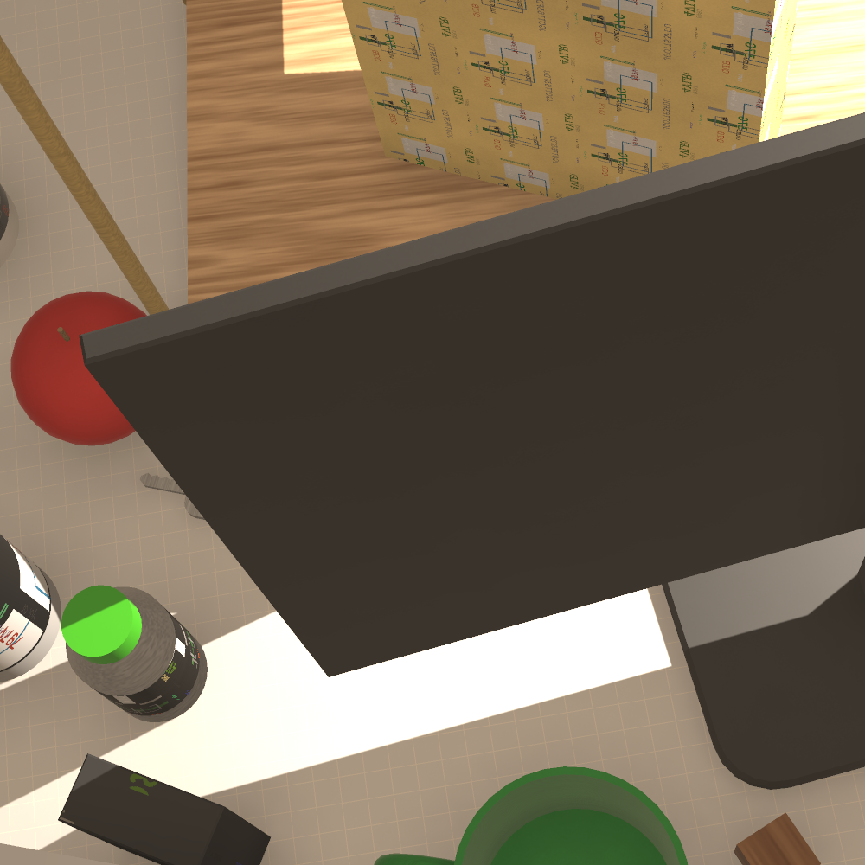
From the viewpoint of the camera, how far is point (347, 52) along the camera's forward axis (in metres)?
0.863

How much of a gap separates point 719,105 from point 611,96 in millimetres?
48

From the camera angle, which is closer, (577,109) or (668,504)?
(668,504)

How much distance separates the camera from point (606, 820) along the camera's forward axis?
27.98 inches

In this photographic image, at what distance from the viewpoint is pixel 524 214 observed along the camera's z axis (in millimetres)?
382

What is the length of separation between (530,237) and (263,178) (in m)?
0.481

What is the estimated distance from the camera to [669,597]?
0.738 meters

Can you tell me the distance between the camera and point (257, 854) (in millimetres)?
715

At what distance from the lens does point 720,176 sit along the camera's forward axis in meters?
0.379

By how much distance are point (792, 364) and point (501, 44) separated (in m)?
0.270

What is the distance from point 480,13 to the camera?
689 millimetres

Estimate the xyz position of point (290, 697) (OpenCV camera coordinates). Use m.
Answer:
(-0.064, 0.120, 0.751)

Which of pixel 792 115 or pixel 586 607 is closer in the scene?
pixel 586 607

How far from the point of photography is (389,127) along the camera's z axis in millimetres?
807

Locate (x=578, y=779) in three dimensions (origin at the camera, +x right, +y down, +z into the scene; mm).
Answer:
(57, 135, 645)

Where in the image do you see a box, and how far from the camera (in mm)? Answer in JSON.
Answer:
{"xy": [158, 819], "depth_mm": 649}

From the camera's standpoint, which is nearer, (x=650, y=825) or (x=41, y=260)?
(x=650, y=825)

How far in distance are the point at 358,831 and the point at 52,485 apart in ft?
0.742
